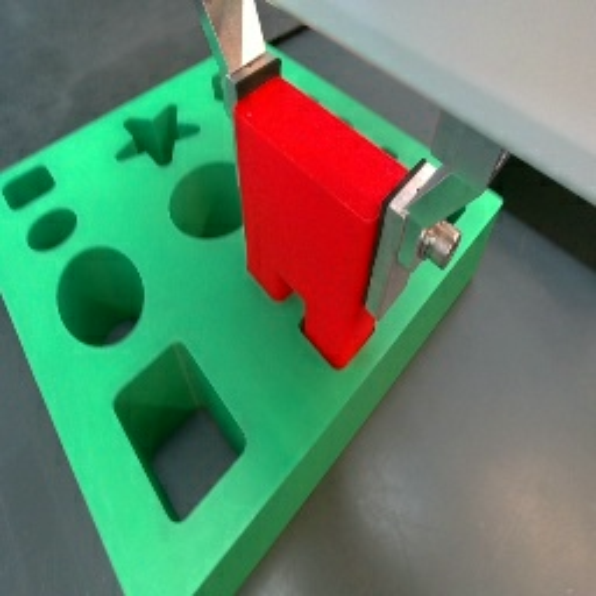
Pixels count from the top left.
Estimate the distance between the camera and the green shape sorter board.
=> The green shape sorter board has a depth from the camera of 0.23 m.
